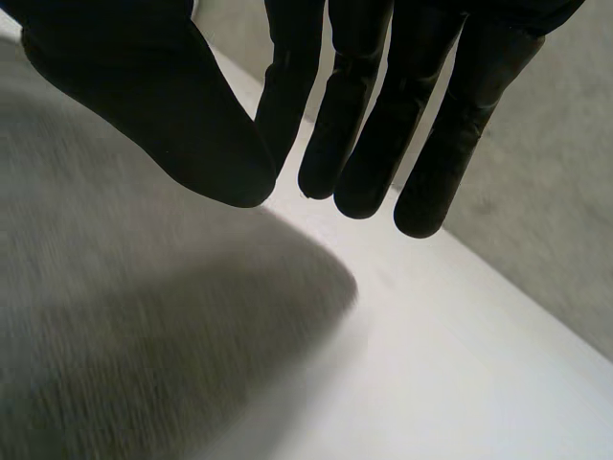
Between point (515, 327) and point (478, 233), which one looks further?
point (478, 233)

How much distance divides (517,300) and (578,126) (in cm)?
27.2

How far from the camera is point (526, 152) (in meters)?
0.589

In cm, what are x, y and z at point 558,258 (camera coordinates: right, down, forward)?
(40.0, 4.9, 58.5)

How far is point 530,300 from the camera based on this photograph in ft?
1.970

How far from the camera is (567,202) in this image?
22.42 inches

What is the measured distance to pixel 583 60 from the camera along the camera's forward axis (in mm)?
536

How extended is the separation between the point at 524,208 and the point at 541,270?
0.340ft

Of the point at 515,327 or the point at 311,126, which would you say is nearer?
the point at 515,327

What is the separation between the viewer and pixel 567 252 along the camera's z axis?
57.8cm

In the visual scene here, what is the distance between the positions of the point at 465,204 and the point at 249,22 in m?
0.599

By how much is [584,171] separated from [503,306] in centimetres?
24.4

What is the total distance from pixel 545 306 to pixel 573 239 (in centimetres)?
11.5

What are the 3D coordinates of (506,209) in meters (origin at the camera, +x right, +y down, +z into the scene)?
(0.333, -0.029, 0.615)

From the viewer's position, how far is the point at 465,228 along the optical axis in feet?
2.137

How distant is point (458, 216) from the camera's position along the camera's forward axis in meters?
0.654

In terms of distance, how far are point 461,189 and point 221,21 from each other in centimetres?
65.4

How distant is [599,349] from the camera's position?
57.2cm

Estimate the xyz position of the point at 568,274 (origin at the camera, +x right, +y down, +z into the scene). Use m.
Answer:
(0.413, 0.074, 0.581)

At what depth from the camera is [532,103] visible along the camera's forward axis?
57.6 centimetres
